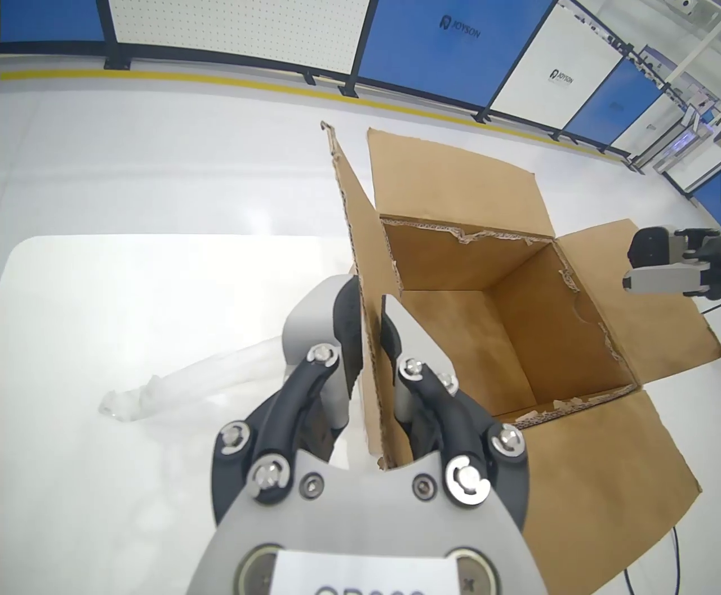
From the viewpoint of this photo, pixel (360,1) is 62.3 inches away.
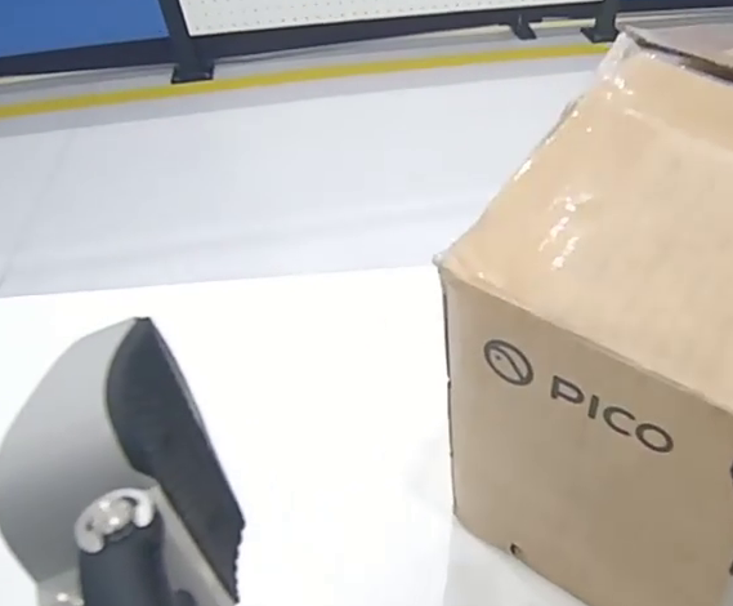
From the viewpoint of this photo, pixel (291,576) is 11.5 inches away.
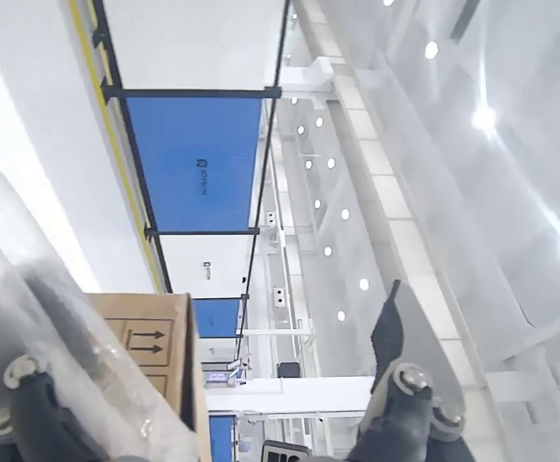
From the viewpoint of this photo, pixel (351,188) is 358.6 inches away.
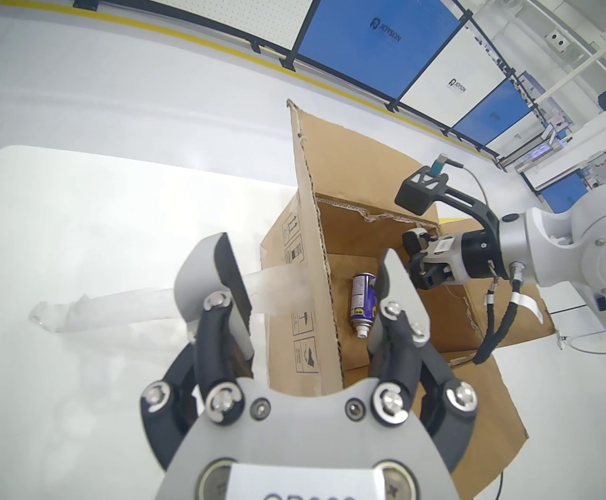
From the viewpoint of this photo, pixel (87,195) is 12.2 inches away.
